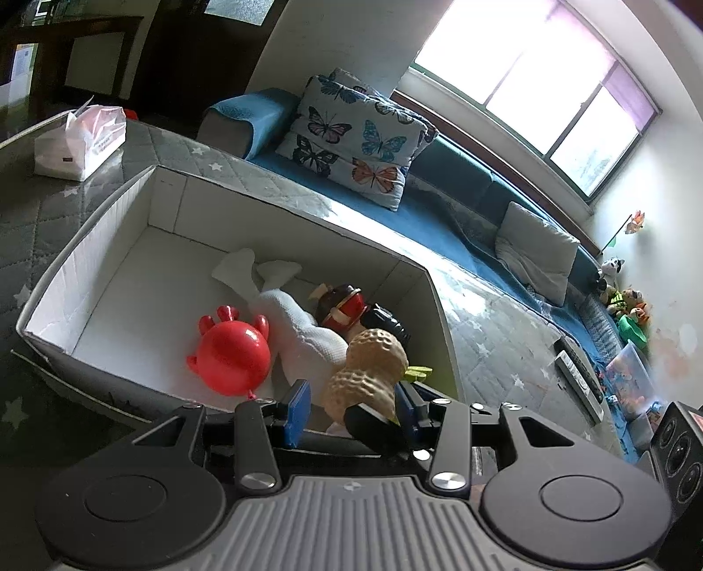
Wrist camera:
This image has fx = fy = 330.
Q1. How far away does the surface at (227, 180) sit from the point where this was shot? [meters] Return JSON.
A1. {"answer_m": 0.39}

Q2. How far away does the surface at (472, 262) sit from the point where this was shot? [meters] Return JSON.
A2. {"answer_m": 1.49}

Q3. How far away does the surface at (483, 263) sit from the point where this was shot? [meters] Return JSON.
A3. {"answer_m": 1.55}

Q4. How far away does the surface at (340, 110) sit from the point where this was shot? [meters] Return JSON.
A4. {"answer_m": 1.27}

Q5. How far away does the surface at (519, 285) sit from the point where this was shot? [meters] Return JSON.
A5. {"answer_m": 1.62}

